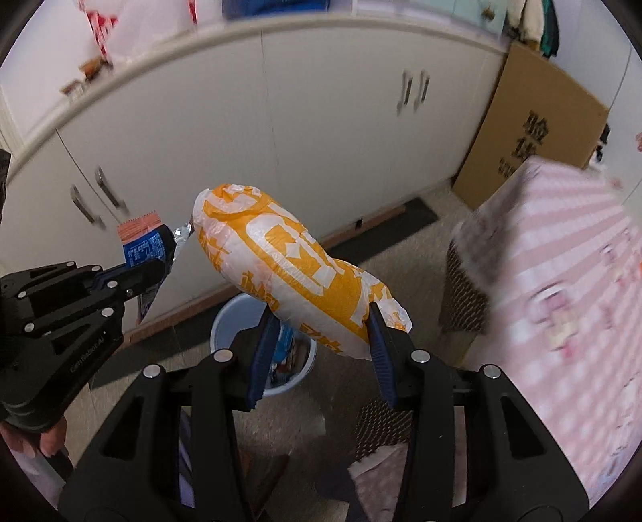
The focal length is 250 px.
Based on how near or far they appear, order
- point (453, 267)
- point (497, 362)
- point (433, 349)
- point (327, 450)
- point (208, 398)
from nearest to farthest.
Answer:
point (208, 398)
point (497, 362)
point (453, 267)
point (327, 450)
point (433, 349)

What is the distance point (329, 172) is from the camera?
64.2 centimetres

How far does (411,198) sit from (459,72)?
1.984ft

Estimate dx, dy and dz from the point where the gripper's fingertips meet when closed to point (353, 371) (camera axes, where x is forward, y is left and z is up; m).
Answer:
(0.570, -0.094, -0.350)

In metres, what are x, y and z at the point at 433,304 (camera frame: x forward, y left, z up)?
(0.815, -0.399, -0.205)

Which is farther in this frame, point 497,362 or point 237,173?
point 237,173

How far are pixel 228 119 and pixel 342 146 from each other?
0.986ft

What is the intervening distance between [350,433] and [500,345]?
0.716m

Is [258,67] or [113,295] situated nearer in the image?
[113,295]

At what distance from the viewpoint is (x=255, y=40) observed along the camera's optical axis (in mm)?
282

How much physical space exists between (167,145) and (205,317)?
63.3cm

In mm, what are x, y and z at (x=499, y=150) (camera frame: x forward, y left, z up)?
(769, -728, 397)

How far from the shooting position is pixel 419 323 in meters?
0.781

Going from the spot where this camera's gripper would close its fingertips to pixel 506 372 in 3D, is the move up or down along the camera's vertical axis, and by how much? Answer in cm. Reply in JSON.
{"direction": "down", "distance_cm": 2.3}

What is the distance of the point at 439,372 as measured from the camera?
6.6 centimetres

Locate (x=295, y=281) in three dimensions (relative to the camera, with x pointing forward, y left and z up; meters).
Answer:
(0.099, 0.011, -0.014)

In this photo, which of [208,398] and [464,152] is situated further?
[464,152]

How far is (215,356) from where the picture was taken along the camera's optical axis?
75mm

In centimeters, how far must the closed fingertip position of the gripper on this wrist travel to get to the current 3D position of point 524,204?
16.9

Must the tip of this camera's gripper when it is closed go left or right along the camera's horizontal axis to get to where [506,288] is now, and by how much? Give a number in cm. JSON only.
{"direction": "right", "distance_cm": 10.1}

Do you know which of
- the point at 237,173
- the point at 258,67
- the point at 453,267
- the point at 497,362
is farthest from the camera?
the point at 237,173

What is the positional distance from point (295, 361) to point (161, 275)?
0.609m

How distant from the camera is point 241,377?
0.069m

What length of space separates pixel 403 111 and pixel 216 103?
0.485 metres

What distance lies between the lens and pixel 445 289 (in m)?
0.469

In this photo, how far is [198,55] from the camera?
0.840 ft

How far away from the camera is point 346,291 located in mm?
105
